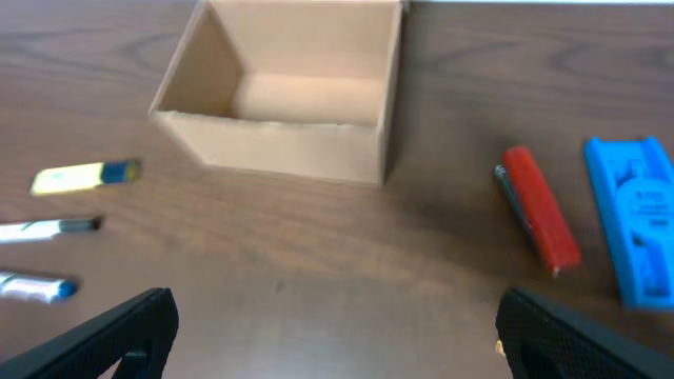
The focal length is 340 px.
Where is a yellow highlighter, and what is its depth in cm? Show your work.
Pixel: (82, 177)
Edges: (33, 183), (139, 169)
Size in the image = √((139 - 33)² + (183 - 169)²) = 107 px
True size ≈ 11.8 cm
Depth = focal length · true size / size in the image = 340 · 11.8 / 107 = 37.5 cm
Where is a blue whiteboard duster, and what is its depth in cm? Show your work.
Pixel: (630, 170)
Edges: (628, 141), (632, 307)
Size in the image = √((632 - 628)² + (307 - 141)²) = 166 px
True size ≈ 14.3 cm
Depth = focal length · true size / size in the image = 340 · 14.3 / 166 = 29.3 cm
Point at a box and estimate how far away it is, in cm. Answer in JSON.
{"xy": [272, 103], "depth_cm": 39.1}
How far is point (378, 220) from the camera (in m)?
0.32
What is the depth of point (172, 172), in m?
0.37
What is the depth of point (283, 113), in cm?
38.4
